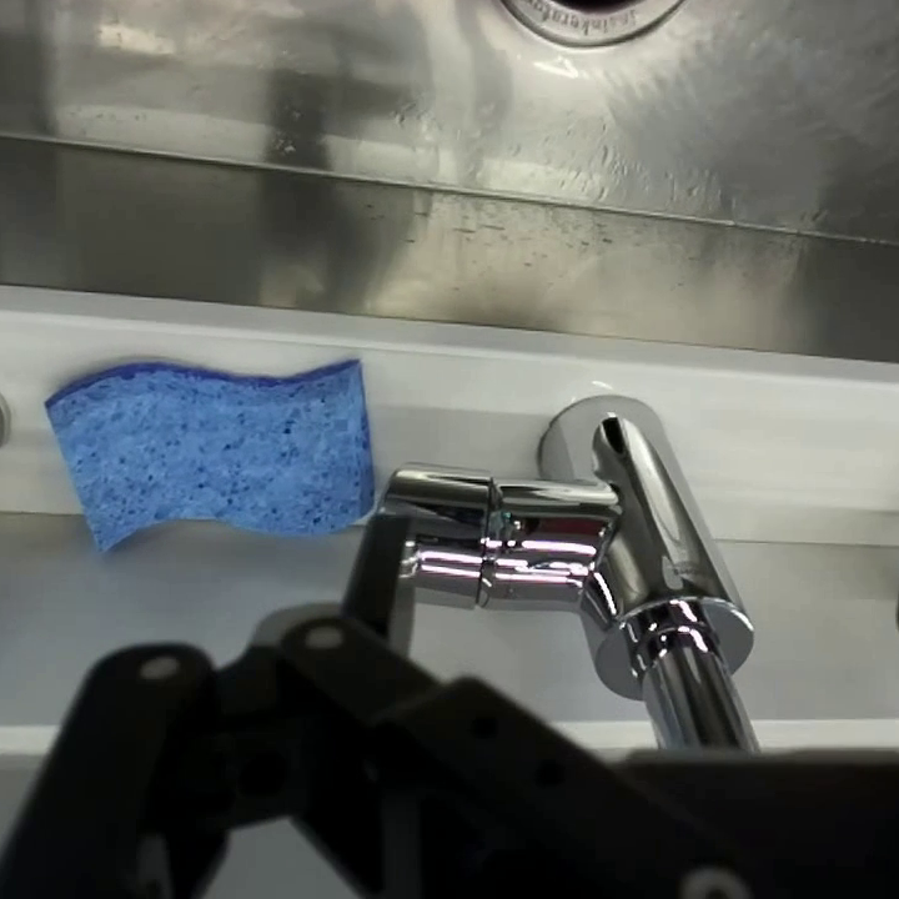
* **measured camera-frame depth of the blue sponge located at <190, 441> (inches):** 13.0
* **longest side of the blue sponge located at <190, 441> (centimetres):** 10.6
